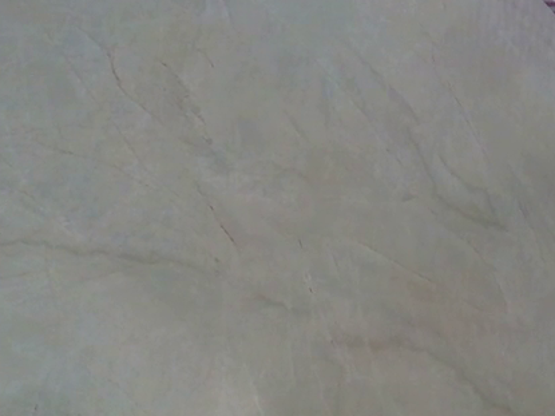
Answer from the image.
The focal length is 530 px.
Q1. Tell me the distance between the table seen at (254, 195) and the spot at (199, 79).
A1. I get 3.0 inches.

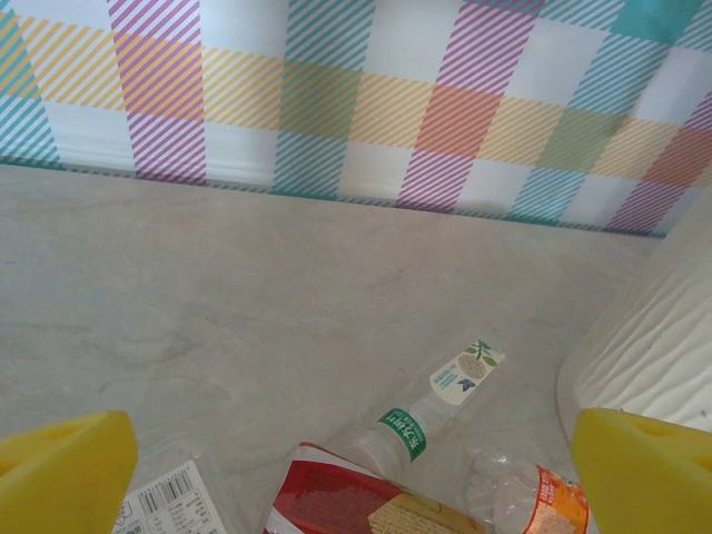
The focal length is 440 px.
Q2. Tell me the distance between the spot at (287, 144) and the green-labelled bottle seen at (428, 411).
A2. I get 14.4 inches.

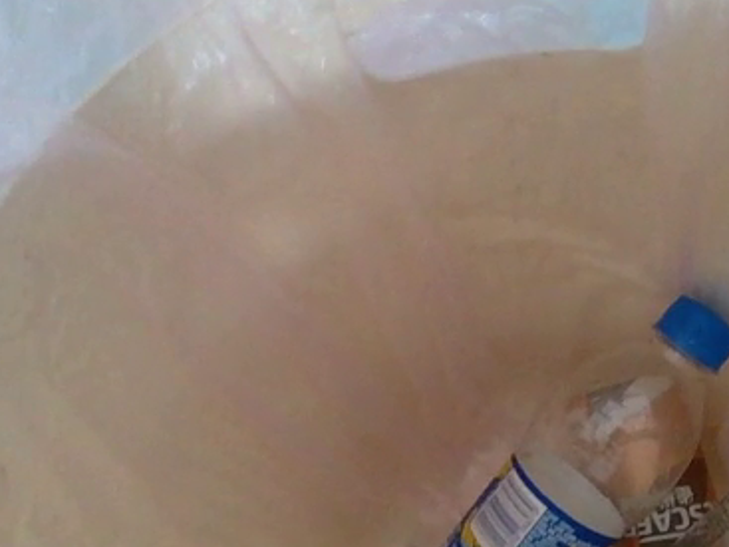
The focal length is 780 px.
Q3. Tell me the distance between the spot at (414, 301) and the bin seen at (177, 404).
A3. I get 4.7 inches.

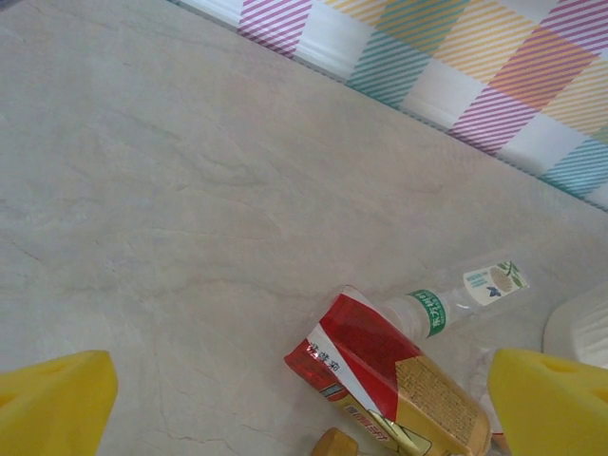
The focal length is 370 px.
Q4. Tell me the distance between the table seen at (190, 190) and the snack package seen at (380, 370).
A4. I get 8.9 inches.

